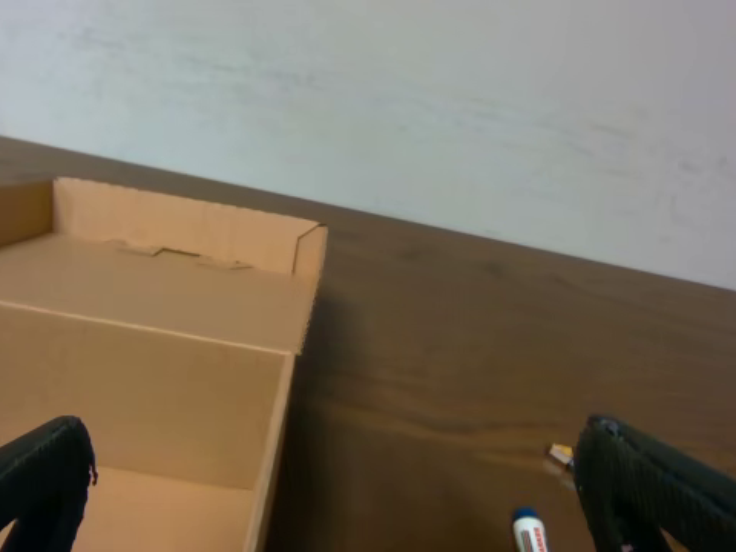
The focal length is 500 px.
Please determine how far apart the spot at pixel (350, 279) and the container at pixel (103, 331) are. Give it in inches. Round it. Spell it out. eleven inches
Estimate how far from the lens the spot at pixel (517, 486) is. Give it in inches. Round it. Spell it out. twelve inches
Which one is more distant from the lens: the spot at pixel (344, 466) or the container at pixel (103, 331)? the spot at pixel (344, 466)
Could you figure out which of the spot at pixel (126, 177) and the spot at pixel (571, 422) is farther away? the spot at pixel (126, 177)
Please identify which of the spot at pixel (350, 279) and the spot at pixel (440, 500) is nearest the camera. the spot at pixel (440, 500)
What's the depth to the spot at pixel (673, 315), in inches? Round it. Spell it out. twenty-one inches
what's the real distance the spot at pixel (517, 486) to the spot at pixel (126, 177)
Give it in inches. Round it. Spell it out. twenty-one inches
